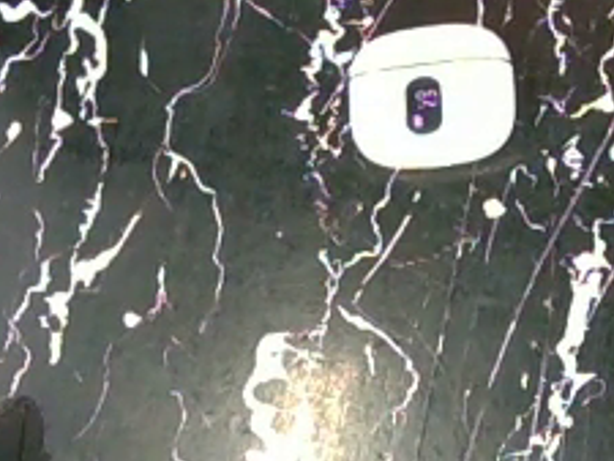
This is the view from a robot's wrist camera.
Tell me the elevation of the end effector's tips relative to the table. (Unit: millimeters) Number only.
204
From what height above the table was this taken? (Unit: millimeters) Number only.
348
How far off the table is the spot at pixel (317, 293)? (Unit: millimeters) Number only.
0
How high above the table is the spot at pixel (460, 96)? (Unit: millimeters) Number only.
23
